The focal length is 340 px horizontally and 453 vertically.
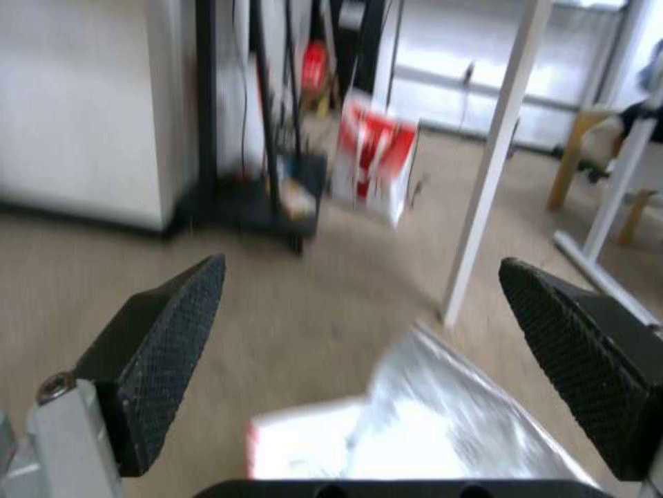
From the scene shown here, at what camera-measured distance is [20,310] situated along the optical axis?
0.699 m

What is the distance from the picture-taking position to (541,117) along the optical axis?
272.0 centimetres

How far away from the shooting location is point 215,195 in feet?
3.417

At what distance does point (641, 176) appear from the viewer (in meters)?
1.140

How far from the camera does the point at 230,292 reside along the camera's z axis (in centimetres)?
84.0

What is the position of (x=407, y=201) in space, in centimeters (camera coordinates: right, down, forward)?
(33.8, -16.2, 150.3)

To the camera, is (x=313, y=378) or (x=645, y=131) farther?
(x=645, y=131)

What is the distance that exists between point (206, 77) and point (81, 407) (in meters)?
0.966

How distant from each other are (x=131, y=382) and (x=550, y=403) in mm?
871

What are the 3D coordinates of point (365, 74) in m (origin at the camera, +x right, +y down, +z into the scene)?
(0.262, -1.031, 2.619)

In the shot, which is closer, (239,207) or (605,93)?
(239,207)

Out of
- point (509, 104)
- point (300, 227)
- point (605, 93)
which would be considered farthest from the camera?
point (605, 93)

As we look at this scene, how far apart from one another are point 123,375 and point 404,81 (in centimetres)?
286.7

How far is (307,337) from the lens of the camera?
0.770 m

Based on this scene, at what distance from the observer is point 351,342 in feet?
2.564

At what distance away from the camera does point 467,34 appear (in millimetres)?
2545

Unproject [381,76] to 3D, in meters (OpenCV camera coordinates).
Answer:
(0.398, -1.048, 2.695)

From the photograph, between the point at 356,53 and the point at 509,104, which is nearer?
the point at 509,104

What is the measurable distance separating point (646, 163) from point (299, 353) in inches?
49.70

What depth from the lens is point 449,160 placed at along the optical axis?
84.67 inches

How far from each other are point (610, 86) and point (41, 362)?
3.239 m

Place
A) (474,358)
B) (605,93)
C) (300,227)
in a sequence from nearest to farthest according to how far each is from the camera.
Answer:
(474,358) < (300,227) < (605,93)

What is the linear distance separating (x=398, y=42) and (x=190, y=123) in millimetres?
2052
